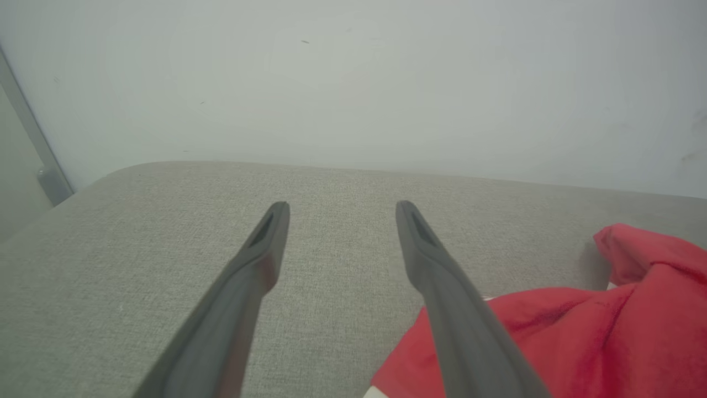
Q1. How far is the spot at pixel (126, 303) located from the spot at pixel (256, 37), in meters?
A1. Estimated: 0.439 m.

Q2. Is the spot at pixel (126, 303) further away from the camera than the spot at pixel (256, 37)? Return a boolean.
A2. False

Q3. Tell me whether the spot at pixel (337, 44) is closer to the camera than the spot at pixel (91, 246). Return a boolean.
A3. False

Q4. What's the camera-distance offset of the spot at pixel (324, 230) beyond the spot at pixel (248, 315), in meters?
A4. Looks like 0.216 m.

